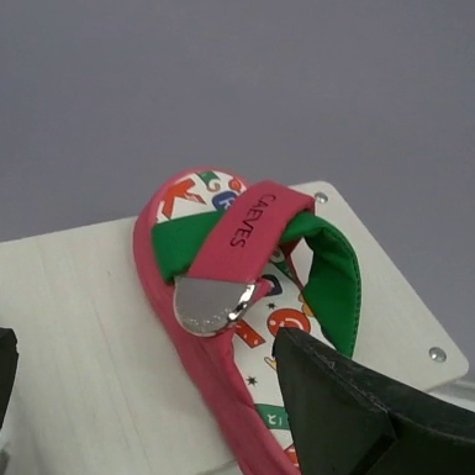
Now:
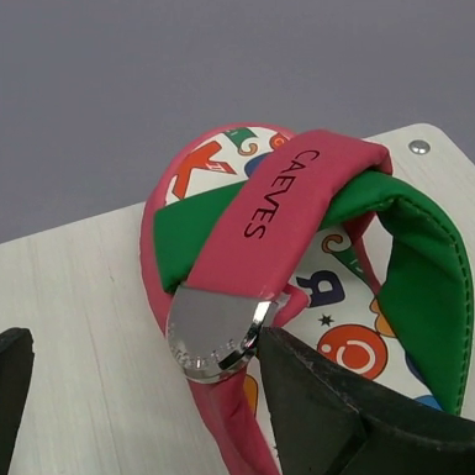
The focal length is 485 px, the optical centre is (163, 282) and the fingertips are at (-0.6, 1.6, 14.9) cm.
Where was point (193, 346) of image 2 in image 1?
[196, 312]
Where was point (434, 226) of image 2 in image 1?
[342, 248]
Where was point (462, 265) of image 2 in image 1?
[355, 272]
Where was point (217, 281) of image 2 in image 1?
[213, 273]
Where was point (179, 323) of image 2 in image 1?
[184, 298]
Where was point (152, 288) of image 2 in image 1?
[150, 279]
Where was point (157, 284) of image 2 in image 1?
[156, 276]
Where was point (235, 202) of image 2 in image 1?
[220, 223]
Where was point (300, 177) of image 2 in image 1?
[266, 211]
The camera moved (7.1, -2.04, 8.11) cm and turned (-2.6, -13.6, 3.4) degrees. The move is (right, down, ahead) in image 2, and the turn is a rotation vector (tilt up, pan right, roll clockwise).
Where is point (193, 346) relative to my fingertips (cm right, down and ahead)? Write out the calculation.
Match in image 1: (196, 312)
Lens distortion: small
Without the rotation = (196, 312) rotated by (2.6, 13.6, -3.4) degrees = (317, 285)
Shift in x = 317 - 193 = 124 px
Pixels from centre = 317 - 163 = 154 px
Depth = (focal length · move right - pixels from centre · move ahead) / shift = (485 · 7.1 - 154 · 8.11) / 124 = (3443.5 - 1248.94) / 124 = 2194.56 / 124 = 17.7 cm
Right of the camera = (x - centre x) · depth / focal length = (193 - 163) · 17.7 / 485 = 1.1 cm
Down from the camera = (y - centre y) · depth / focal length = (346 - 282) · 17.7 / 485 = 2.3 cm
From the fingertips = (right, down, depth) - fingertips = (1.1, 2.3, 17.7) - (-0.6, 1.6, 14.9) = (1.7, 0.7, 2.8) cm
Would the fingertips close on that exact spot? no
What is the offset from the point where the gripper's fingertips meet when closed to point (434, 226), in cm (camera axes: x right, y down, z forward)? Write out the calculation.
Match in image 1: (342, 248)
Lens distortion: small
Without the rotation = (342, 248) rotated by (2.6, 13.6, -3.4) degrees = (486, 204)
Shift in x = 486 - 434 = 52 px
Pixels from centre = 486 - 163 = 323 px
Depth = (focal length · move right - pixels from centre · move ahead) / shift = (485 · 7.1 - 323 · 8.11) / 52 = (3443.5 - 2619.53) / 52 = 823.97 / 52 = 15.8 cm
Right of the camera = (x - centre x) · depth / focal length = (434 - 163) · 15.8 / 485 = 8.8 cm
Down from the camera = (y - centre y) · depth / focal length = (226 - 282) · 15.8 / 485 = -1.8 cm
From the fingertips = (right, down, depth) - fingertips = (8.8, -1.8, 15.8) - (-0.6, 1.6, 14.9) = (9.4, -3.4, 0.9) cm
Would the fingertips close on that exact spot? no
